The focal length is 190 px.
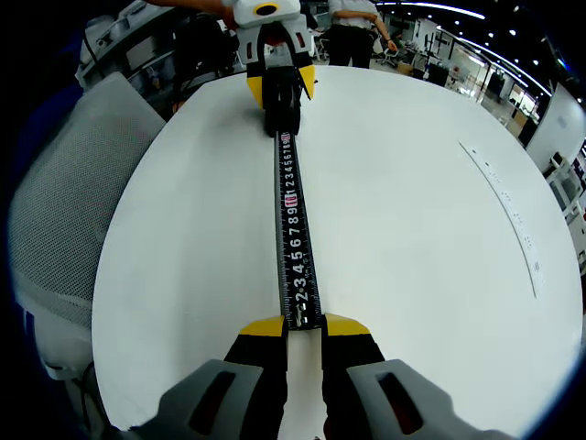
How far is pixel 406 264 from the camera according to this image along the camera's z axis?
143 mm

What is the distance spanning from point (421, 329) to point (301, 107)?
0.333 meters

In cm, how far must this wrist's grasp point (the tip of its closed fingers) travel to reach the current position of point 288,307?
1.6

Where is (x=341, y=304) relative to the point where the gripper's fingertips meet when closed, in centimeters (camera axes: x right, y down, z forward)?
(2.6, -0.4, 0.5)

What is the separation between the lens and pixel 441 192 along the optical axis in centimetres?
18.2

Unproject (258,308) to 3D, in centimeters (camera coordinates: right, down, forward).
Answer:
(-3.0, 6.1, 13.1)

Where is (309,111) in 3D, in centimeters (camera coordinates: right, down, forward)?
(1.4, -17.9, 27.1)

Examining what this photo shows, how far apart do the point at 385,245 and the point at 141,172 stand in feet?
1.129

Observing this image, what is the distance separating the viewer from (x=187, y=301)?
0.131 meters

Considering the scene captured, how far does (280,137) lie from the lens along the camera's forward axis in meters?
0.213

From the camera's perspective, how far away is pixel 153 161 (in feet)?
0.764

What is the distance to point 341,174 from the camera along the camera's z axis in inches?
7.66

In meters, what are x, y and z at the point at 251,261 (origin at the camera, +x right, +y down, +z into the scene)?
(-0.039, 0.029, 0.149)

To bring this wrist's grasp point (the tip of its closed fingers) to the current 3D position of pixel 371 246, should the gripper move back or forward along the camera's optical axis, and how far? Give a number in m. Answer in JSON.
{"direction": "forward", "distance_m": 0.027}

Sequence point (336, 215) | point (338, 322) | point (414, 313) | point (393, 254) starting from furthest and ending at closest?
point (336, 215), point (393, 254), point (414, 313), point (338, 322)

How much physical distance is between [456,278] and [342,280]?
0.368 feet

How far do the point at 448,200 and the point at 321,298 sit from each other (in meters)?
0.180

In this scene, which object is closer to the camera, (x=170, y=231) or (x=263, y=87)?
(x=170, y=231)

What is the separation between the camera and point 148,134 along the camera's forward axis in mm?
282

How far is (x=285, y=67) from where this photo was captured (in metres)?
0.186

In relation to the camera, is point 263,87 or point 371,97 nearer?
point 263,87

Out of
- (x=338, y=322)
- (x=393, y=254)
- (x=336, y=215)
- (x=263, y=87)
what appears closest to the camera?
(x=338, y=322)

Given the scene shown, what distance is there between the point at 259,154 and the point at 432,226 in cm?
20.5

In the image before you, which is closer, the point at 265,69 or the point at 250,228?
the point at 250,228

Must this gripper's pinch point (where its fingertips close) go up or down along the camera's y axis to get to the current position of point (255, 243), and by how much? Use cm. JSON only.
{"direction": "up", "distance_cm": 4.6}

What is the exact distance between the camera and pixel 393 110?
11.16 inches

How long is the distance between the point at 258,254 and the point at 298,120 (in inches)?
6.38
